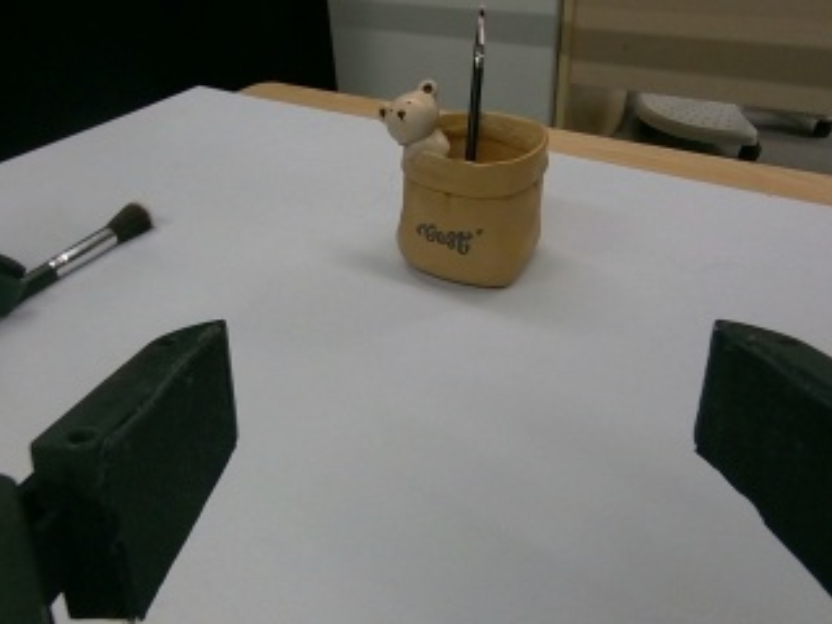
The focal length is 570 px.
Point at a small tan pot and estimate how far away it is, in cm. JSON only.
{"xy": [466, 230], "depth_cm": 29.6}
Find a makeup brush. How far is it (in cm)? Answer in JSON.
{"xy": [131, 222], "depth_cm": 39.0}
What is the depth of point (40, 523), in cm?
6.2
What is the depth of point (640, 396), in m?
0.253
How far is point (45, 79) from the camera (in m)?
1.220
